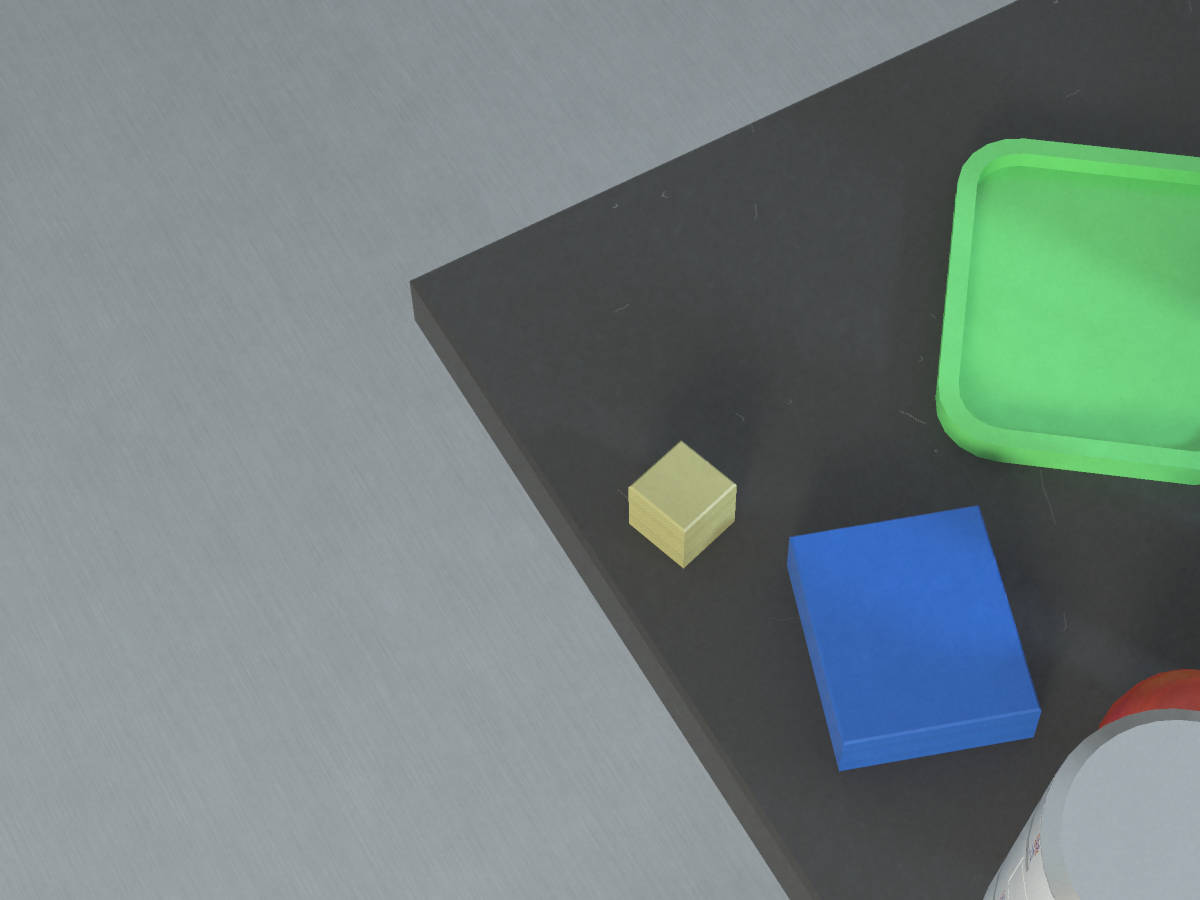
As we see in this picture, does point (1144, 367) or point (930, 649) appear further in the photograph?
point (1144, 367)

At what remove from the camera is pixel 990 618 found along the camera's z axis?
86.3 centimetres

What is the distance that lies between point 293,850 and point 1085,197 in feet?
3.241

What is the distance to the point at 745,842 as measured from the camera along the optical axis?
5.898 feet

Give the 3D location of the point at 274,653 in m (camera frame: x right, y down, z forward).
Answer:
(-0.239, 0.149, 1.882)

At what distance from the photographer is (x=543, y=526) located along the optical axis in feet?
6.350

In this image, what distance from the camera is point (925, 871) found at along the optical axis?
83.9 cm

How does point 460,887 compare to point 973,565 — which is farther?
point 460,887

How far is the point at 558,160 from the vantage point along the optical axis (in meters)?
2.120

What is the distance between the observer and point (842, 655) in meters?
0.857

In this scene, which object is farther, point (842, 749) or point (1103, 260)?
point (1103, 260)

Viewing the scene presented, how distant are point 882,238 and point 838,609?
17.5 centimetres

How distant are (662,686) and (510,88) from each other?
52.34 inches

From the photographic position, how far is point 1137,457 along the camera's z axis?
2.982ft

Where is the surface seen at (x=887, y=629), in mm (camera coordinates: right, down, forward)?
(97, 60, 862)

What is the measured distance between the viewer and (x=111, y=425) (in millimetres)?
1989

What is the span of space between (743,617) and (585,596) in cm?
101.6

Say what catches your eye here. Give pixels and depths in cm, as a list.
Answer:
- box (911,638): 86.0 cm
